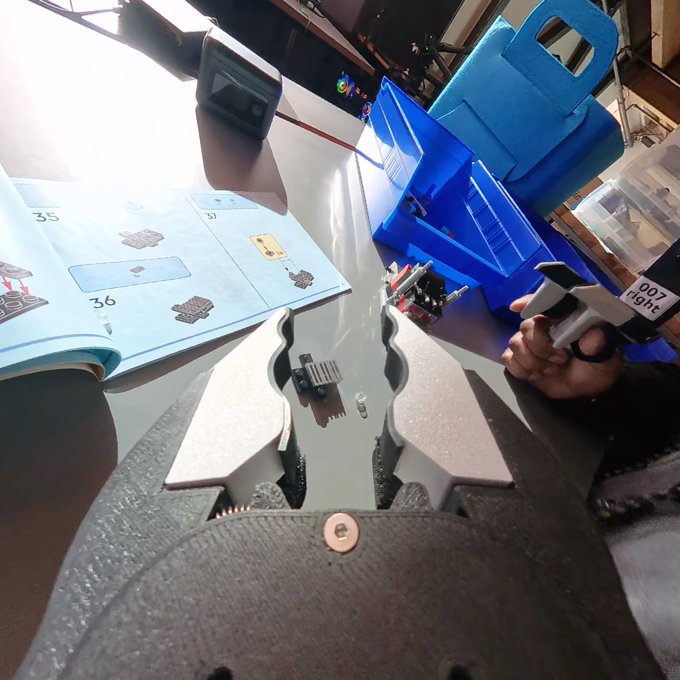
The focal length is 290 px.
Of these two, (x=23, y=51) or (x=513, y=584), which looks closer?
(x=513, y=584)

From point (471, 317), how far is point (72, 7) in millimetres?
530

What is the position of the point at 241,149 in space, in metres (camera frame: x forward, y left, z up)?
(0.300, 0.103, 0.200)

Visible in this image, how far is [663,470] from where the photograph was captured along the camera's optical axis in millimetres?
273

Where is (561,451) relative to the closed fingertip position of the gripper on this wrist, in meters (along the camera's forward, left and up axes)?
(0.170, -0.250, -0.142)

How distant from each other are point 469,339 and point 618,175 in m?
1.669

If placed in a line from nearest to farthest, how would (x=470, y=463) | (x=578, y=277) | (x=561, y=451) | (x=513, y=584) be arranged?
(x=513, y=584), (x=470, y=463), (x=578, y=277), (x=561, y=451)

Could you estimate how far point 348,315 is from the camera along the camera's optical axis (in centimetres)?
24.8

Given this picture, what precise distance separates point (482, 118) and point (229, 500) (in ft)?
2.495

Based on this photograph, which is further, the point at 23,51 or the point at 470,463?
the point at 23,51

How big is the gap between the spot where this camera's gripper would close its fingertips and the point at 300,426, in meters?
0.073

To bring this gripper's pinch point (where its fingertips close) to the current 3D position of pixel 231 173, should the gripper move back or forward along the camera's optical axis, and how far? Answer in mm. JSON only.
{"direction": "forward", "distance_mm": 114}

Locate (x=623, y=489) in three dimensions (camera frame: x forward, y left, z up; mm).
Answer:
(289, -287, -151)

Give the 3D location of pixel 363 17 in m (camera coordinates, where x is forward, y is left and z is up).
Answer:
(3.068, -0.257, 3.472)

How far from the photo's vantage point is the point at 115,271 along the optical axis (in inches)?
6.13

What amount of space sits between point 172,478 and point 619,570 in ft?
1.143

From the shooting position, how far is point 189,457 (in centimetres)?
6.7

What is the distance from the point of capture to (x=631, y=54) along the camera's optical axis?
486.0 cm

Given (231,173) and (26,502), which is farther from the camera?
(231,173)

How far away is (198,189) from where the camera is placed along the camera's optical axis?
229 millimetres

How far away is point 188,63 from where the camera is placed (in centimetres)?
33.8

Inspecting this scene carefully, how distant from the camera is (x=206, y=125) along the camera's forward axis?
28.7 centimetres

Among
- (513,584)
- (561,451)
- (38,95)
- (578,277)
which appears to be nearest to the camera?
(513,584)

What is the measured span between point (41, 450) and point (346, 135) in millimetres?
603

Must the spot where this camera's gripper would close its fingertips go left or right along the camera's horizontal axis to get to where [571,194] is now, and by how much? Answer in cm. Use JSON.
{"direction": "right", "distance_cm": 51.4}

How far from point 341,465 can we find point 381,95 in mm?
521

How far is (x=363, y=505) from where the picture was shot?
16.3 cm
